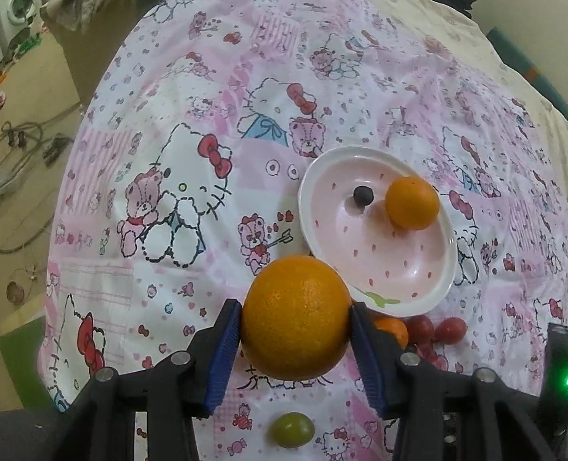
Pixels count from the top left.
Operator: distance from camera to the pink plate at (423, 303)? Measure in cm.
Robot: around 22.8 cm
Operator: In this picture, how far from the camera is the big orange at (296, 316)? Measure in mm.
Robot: around 100 mm
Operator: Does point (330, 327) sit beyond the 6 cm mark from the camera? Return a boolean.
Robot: true
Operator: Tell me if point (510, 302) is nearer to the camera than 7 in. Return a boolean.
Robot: false
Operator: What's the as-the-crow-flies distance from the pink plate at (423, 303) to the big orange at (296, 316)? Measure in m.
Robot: around 0.186 m
